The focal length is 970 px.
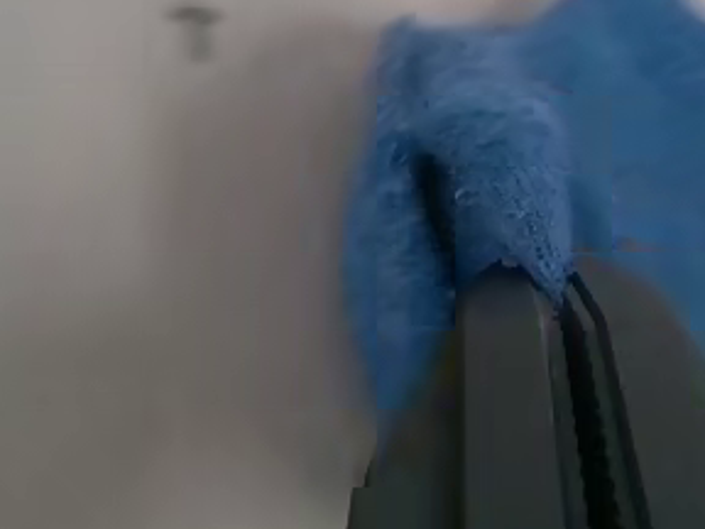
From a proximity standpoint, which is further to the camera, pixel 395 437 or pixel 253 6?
pixel 253 6

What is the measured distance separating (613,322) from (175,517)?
0.152 ft

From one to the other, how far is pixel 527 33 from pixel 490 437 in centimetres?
11.5

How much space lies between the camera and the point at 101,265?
0.321 ft

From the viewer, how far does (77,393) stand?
0.302 feet

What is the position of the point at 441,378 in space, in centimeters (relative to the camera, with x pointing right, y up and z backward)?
(0.7, -0.9, -7.7)

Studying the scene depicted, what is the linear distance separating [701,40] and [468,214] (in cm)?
12.3

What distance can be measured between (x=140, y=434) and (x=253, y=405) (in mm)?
14

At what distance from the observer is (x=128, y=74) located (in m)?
0.107

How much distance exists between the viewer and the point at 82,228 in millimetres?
98

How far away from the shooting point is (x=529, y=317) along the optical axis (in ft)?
0.266

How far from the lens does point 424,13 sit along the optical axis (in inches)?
6.24

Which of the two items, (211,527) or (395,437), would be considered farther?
(211,527)

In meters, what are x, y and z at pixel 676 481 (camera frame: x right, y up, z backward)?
(0.022, -0.015, -0.063)

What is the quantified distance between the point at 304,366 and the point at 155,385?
0.019 m

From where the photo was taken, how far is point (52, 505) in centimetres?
8.7

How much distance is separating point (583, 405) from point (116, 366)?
4.7 cm

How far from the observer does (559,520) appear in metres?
0.061

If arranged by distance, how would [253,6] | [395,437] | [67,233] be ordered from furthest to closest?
[253,6] > [67,233] > [395,437]

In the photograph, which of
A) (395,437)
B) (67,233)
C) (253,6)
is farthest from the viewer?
(253,6)

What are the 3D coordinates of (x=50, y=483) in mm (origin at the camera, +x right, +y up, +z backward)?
(-26, -19, -88)

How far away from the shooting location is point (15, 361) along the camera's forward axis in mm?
89

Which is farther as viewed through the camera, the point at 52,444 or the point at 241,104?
the point at 241,104
